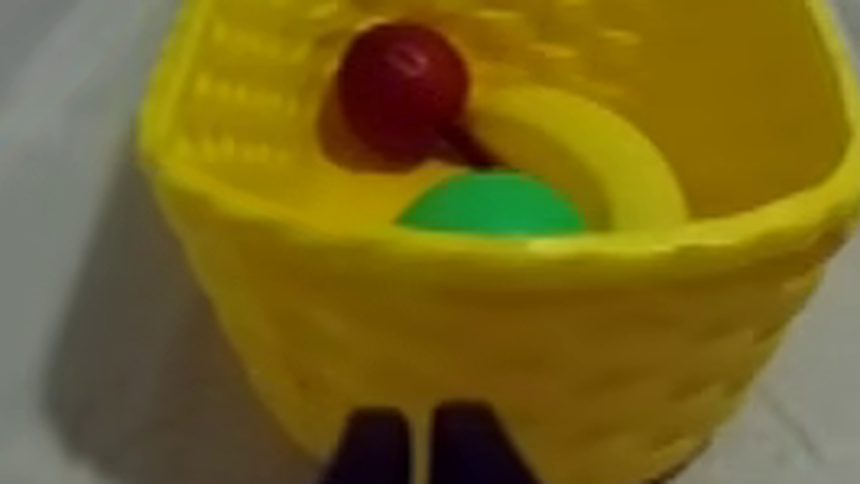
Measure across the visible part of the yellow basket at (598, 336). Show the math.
True size ~ 18.1 cm
Edges: (148, 92), (856, 225)
Apparent size = sqrt((856 - 148)**2 + (225 - 92)**2) = 720 px
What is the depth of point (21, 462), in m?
0.355
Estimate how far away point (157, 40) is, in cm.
55.1
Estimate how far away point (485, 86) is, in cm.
47.6
